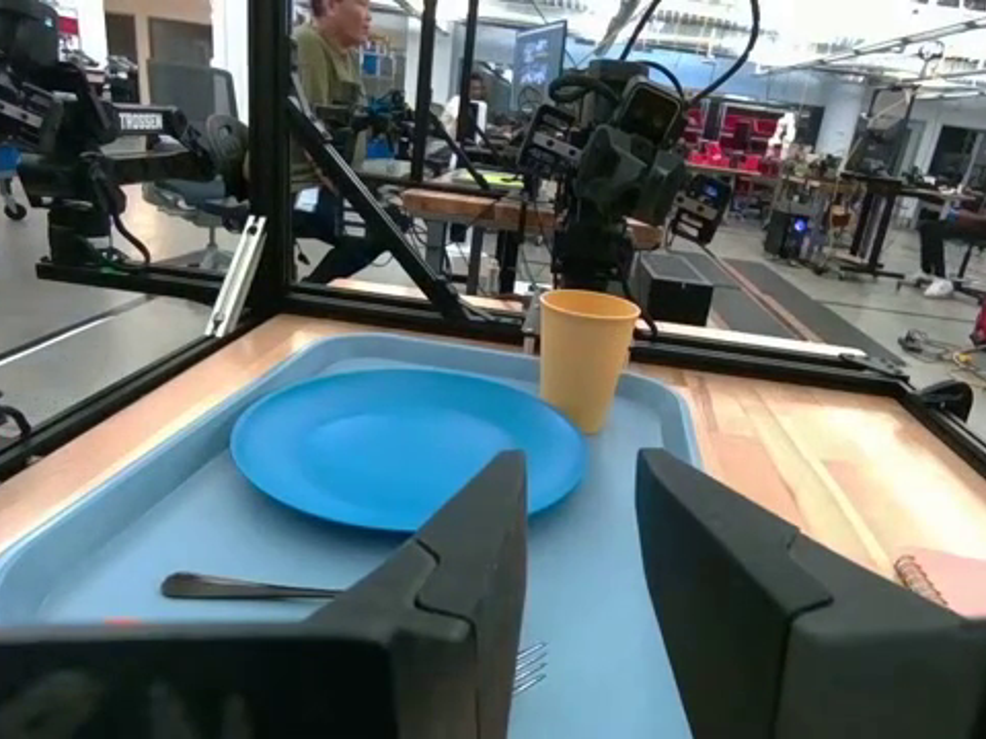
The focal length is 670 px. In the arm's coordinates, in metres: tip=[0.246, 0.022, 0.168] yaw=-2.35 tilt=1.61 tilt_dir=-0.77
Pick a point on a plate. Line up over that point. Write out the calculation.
Plate: pixel (405, 444)
Spot straight below the gripper: below the image
Offset right in the image ≈ -0.087 m
Offset up in the image ≈ 0.363 m
Image right, in the arm's axes = (cos(yaw), sin(yaw)) = (cos(-2.35), sin(-2.35)) = (-0.703, -0.711)
Image up, in the arm's axes = (-sin(yaw), cos(yaw)) = (0.711, -0.703)
Move = offset right * image right + offset up * image up = -0.087 * (-0.703, -0.711) + 0.363 * (0.711, -0.703) = (0.319, -0.193) m
Target = tip + move = (0.246, 0.022) + (0.319, -0.193) = (0.565, -0.171) m
Distance to move = sqrt(0.319^2 + (-0.193)^2) = 0.373 m
Lined up already (within 0.02 m)? 0.373 >= 0.02, so no
